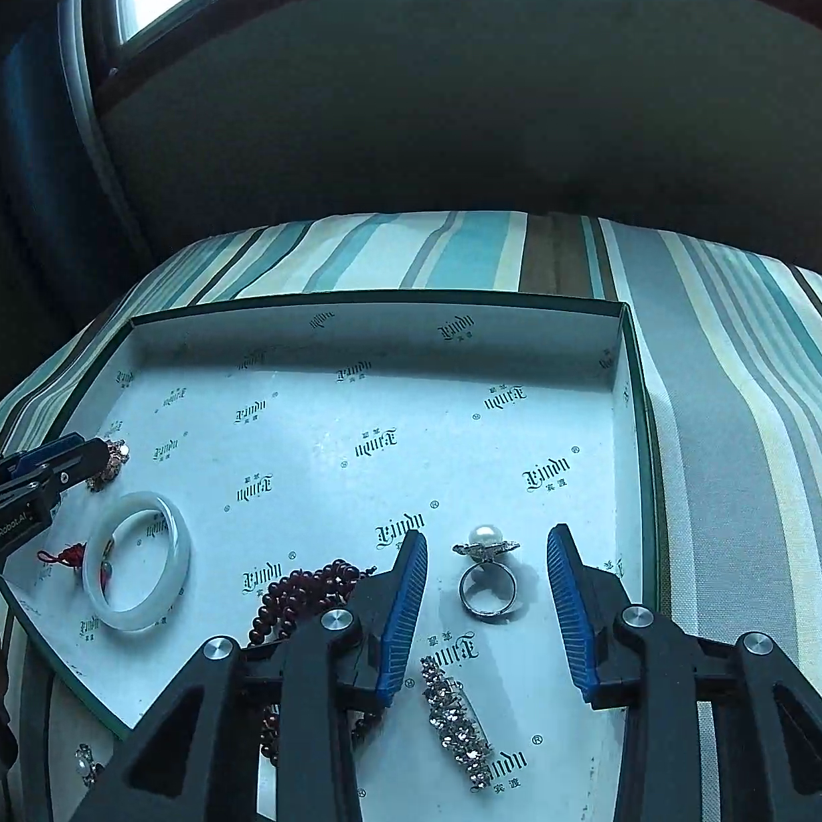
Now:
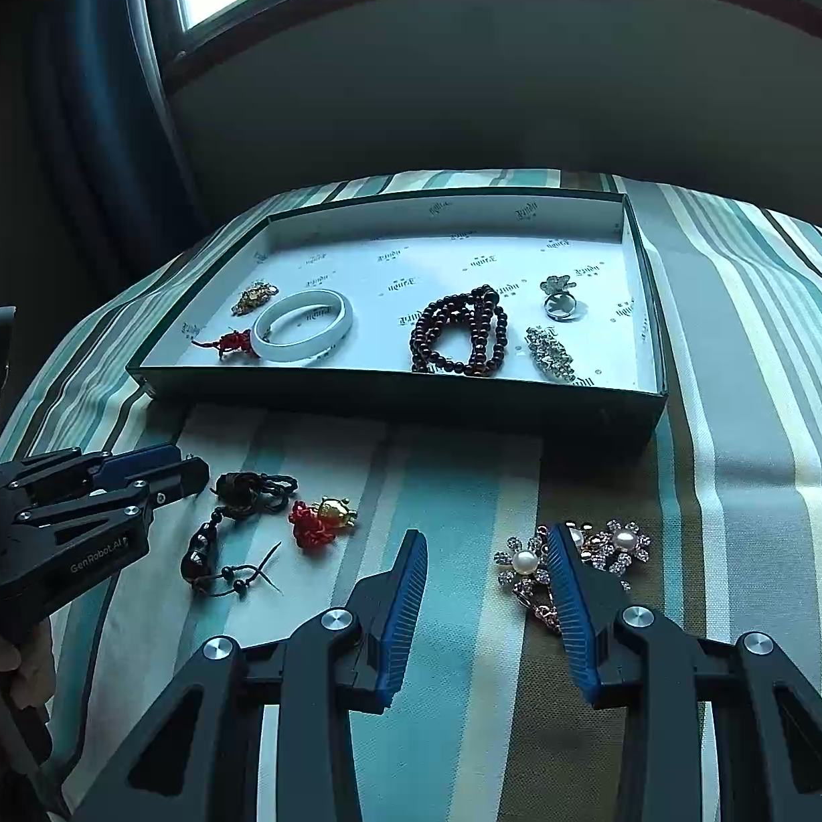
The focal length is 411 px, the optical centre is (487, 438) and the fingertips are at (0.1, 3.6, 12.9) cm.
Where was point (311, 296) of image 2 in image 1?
[146, 498]
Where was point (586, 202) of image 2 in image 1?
[556, 316]
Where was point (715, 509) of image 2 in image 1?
out of view
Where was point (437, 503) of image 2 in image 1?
out of view
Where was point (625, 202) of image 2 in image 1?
[623, 317]
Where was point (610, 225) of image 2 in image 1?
[595, 352]
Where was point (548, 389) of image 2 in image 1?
out of view
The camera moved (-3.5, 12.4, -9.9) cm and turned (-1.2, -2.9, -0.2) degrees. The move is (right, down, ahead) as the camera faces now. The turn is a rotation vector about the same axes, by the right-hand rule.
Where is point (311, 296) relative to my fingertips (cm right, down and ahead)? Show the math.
In image 1: (146, 498)
Lens distortion: too large to triangulate
Estimated depth ≈ 25.2 cm
Right of the camera ≈ -12.2 cm
Down from the camera ≈ -9.8 cm
Offset = (right, down, depth) − fingertips = (-12.2, -9.8, 25.2) − (0.1, 3.6, 12.9) = (-12.3, -13.4, 12.3) cm
Between the fingers? no
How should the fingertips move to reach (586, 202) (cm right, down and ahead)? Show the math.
In image 1: (556, 316)
Lens distortion: too large to triangulate
Estimated depth ≈ 27.1 cm
Right of the camera ≈ 7.5 cm
Down from the camera ≈ -18.1 cm
Offset = (right, down, depth) − fingertips = (7.5, -18.1, 27.1) − (0.1, 3.6, 12.9) = (7.4, -21.7, 14.2) cm
Between the fingers? no
